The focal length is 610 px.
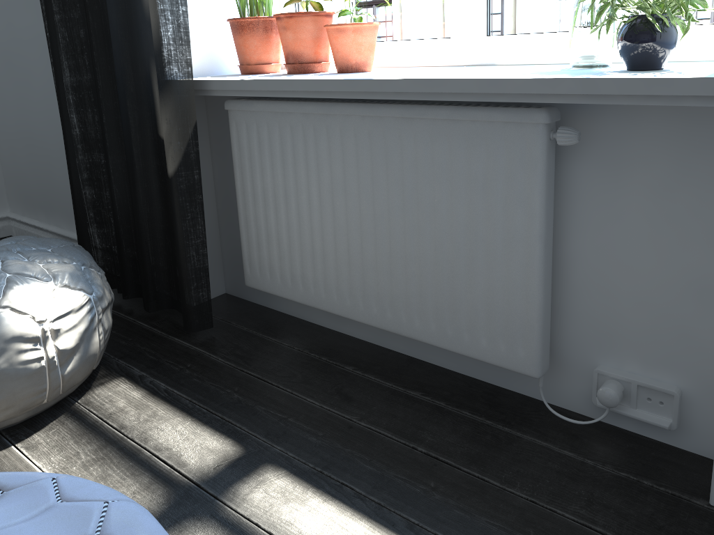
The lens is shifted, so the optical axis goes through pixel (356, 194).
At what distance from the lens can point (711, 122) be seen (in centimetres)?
111

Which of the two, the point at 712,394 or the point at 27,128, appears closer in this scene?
the point at 712,394

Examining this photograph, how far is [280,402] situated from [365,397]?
0.21 metres

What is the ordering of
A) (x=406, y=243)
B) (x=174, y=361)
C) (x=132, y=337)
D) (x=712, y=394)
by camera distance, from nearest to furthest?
(x=712, y=394)
(x=406, y=243)
(x=174, y=361)
(x=132, y=337)

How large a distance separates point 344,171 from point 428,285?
364mm

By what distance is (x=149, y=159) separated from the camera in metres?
1.89

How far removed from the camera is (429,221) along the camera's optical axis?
1447 mm

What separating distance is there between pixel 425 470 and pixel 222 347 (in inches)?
30.8

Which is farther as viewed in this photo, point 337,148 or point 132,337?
point 132,337

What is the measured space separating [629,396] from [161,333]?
4.41 ft

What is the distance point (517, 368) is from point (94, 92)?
60.8 inches

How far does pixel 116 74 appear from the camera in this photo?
1.85 meters

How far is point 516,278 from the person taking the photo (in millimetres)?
1330

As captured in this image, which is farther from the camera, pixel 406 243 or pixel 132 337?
pixel 132 337

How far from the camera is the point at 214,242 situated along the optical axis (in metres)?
2.15

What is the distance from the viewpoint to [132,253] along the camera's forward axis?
81.9 inches

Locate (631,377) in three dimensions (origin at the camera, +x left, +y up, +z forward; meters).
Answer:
(-0.58, -0.38, 1.29)

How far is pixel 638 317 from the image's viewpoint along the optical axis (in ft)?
4.17

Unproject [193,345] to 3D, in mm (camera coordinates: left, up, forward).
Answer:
(487, -450, 1830)

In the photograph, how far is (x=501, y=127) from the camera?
1275mm

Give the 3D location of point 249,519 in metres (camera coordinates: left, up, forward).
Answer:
(0.20, -0.60, 1.14)

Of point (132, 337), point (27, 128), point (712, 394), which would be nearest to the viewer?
point (712, 394)

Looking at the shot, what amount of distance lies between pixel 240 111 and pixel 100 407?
0.87 metres
